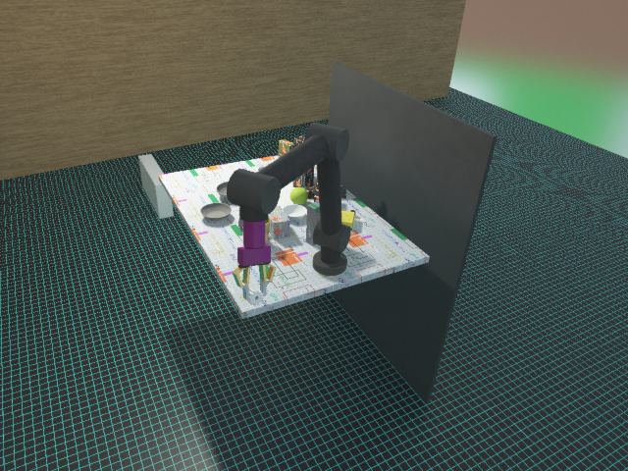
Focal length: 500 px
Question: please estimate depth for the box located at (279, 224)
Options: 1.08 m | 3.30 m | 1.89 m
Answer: 1.89 m

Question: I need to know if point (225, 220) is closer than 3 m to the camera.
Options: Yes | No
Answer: Yes

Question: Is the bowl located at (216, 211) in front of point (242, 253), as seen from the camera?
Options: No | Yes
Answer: No

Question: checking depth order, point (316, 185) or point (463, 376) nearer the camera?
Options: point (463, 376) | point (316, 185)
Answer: point (316, 185)

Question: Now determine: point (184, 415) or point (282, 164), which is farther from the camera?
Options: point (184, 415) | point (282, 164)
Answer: point (184, 415)

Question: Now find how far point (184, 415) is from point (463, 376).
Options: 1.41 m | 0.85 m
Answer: 1.41 m

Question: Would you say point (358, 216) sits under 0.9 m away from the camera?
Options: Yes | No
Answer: No

